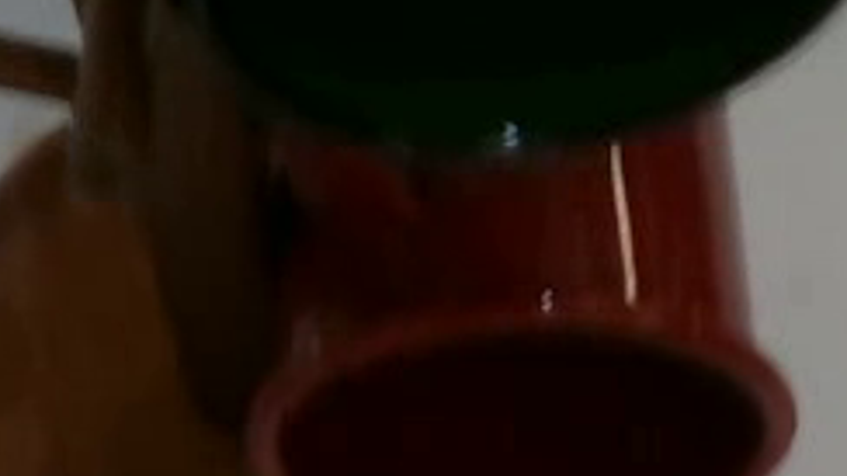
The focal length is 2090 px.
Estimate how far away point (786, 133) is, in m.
0.51
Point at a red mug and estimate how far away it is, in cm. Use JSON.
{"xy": [522, 370], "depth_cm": 42.1}
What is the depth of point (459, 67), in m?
0.29
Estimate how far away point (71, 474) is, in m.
0.47
